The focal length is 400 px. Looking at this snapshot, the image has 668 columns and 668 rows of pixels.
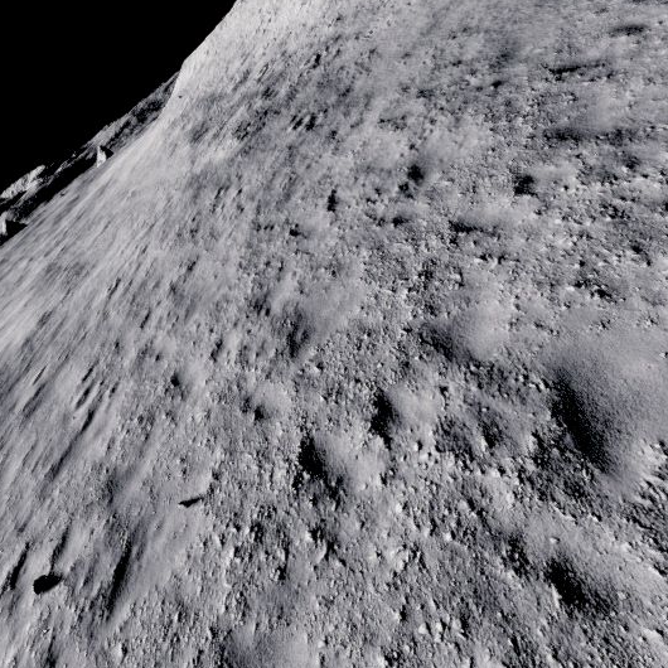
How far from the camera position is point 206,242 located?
39.2 feet

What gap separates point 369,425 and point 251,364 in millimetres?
2771

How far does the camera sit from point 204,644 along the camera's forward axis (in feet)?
13.1

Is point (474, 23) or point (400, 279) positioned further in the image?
point (474, 23)

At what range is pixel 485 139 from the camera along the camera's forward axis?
756 centimetres

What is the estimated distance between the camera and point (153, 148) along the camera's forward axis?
37649 mm

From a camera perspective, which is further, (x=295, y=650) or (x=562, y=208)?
(x=562, y=208)

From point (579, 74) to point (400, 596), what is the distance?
8605mm

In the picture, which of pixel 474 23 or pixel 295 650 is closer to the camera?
pixel 295 650

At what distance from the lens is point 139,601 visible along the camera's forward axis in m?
4.75

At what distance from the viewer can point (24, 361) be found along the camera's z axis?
14802 mm

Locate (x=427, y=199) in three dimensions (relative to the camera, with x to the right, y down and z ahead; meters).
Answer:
(1.62, -2.34, 7.25)

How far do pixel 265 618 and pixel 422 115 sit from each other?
33.2ft

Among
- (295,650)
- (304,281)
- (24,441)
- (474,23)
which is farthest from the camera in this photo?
(474,23)

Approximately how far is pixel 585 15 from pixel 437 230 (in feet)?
20.5

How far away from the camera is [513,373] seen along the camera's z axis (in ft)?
14.1

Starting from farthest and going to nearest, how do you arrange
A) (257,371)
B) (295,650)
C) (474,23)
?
(474,23) → (257,371) → (295,650)

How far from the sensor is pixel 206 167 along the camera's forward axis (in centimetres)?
1882

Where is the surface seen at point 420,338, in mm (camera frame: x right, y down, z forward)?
(1098, 66, 5249)

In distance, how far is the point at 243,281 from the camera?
8.96m

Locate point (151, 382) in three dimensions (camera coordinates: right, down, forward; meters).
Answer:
(-3.81, 1.02, 8.21)

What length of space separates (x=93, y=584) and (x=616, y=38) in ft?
39.9

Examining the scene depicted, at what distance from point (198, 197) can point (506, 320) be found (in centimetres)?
1429
